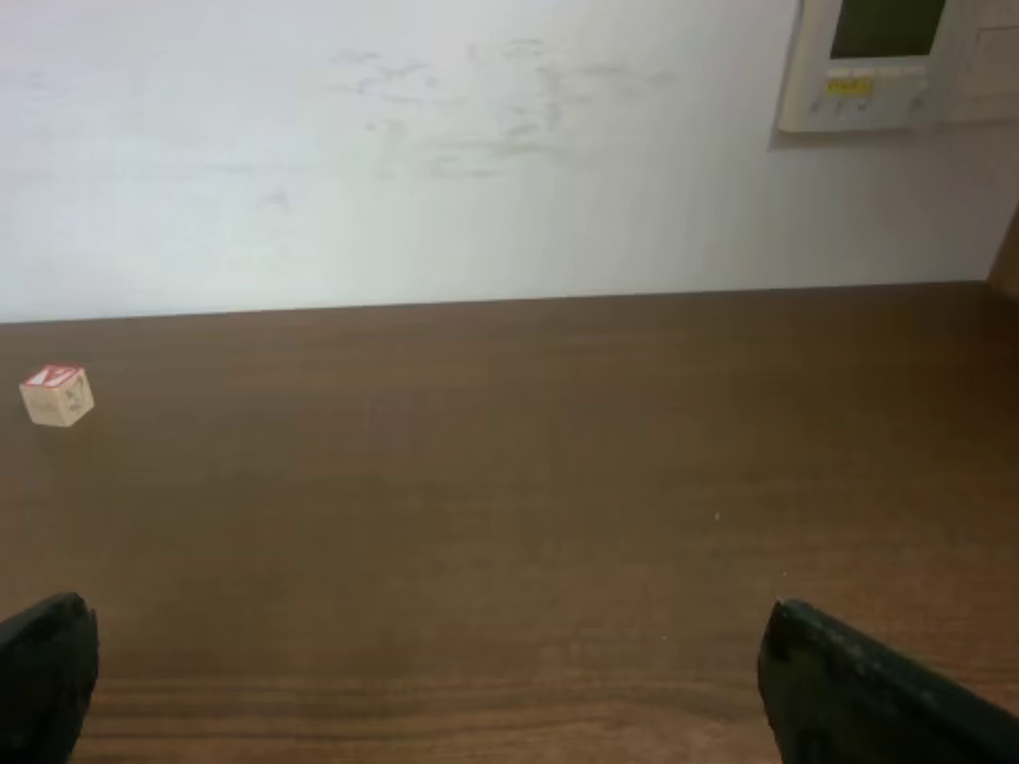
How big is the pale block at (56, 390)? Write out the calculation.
Physical span ~ 4.5 cm
Edges: (48, 365), (68, 426)
Span in pixels = sqrt((68 - 48)**2 + (426 - 365)**2) = 64 px
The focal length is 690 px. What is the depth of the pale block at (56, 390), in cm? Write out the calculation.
Depth = focal length * physical span / span in pixels = 690 * 4.5 / 64 = 48.5 cm
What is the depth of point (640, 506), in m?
0.38
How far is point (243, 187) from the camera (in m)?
0.58
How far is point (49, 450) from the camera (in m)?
0.45
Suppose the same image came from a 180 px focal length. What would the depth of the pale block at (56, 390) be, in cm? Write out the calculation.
Depth = focal length * physical span / span in pixels = 180 * 4.5 / 64 = 12.7 cm
